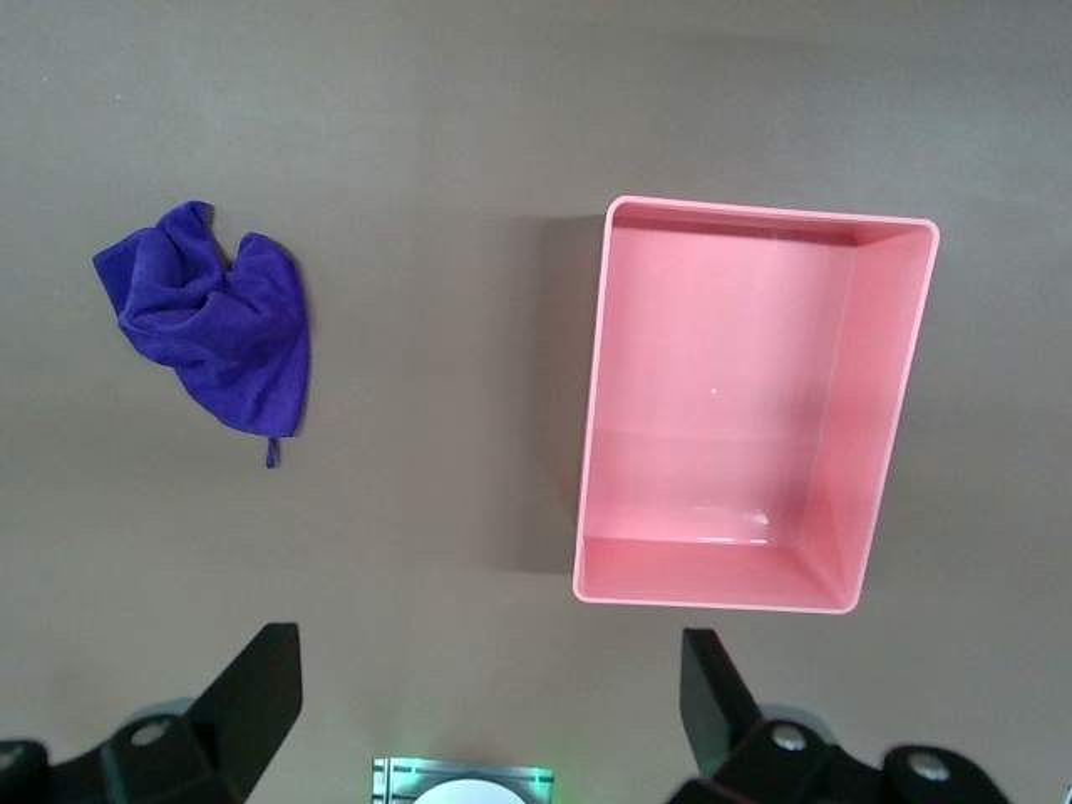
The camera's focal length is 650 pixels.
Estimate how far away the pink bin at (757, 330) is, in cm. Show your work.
True size ≈ 24.9 cm
Edge pixels: (589, 395), (896, 423)
Size in pixels = √((896 − 589)² + (423 − 395)²) = 308 px
Depth = focal length × true size ÷ size in pixels = 650 × 24.9 ÷ 308 = 52.5 cm
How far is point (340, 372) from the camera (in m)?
0.586
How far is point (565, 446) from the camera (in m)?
0.606
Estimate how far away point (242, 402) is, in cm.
58.2
